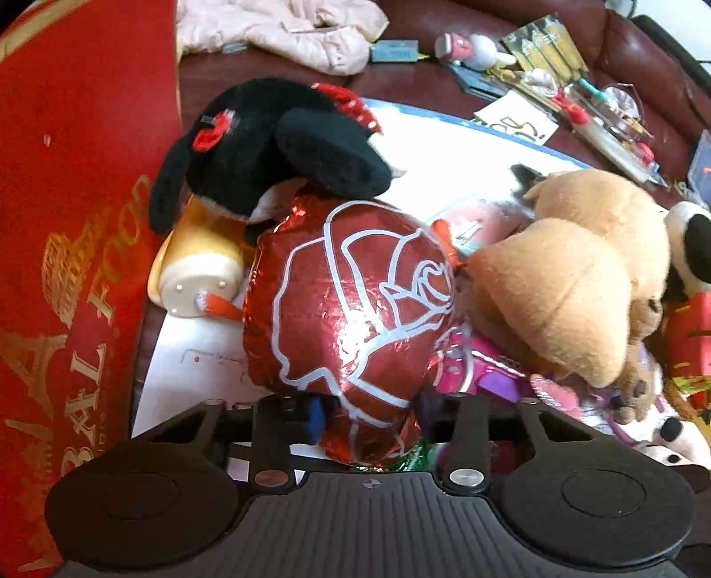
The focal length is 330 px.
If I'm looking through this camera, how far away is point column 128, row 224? 0.194 m.
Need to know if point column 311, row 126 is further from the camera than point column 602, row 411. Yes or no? No.
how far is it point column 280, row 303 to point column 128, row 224 0.184 m.
